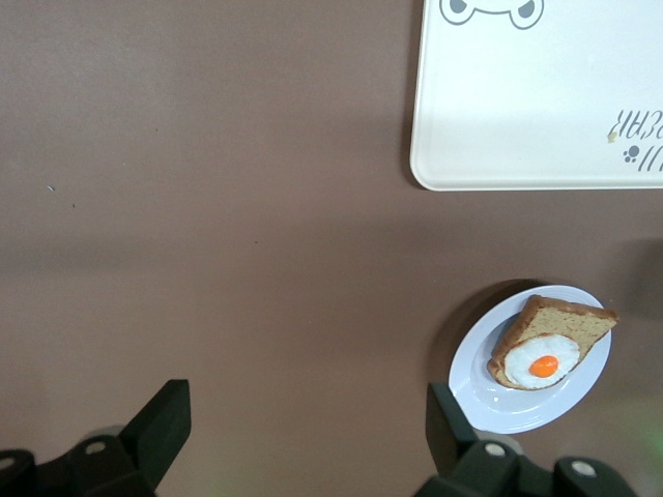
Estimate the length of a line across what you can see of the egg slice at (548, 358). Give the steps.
Real size ≈ 9.1 cm
Edge pixels: (506, 373), (578, 349)
Size in pixels = √((578 − 506)² + (373 − 349)²) = 76 px
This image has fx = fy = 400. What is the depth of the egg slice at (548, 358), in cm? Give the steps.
Depth = focal length × real size ÷ size in pixels = 400 × 9.1 ÷ 76 = 47.9 cm
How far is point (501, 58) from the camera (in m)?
0.388
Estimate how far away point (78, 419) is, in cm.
44.8
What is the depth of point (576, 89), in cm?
41.3
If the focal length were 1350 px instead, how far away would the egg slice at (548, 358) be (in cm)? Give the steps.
Depth = focal length × real size ÷ size in pixels = 1350 × 9.1 ÷ 76 = 161.6 cm
